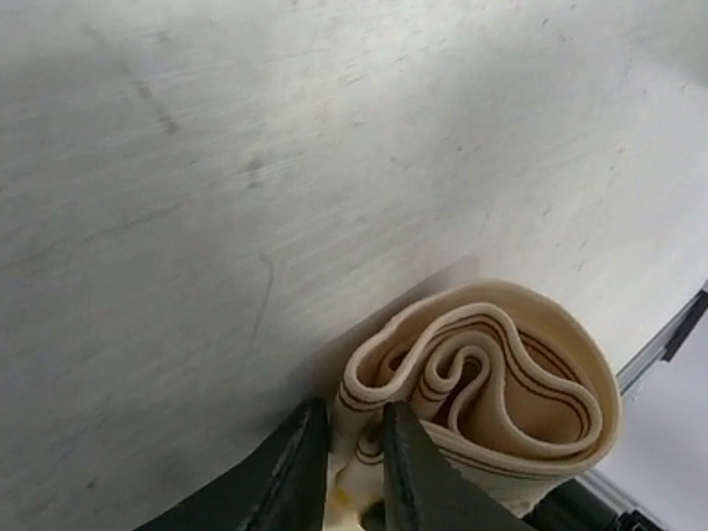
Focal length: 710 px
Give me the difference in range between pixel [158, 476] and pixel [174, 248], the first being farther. 28 mm
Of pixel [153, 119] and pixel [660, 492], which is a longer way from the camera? pixel [660, 492]
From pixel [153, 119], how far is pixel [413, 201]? 62 mm
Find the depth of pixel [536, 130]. 153 mm
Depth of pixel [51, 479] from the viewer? 97 mm
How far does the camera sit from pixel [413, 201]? 130 mm
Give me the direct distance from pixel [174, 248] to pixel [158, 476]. 48 mm
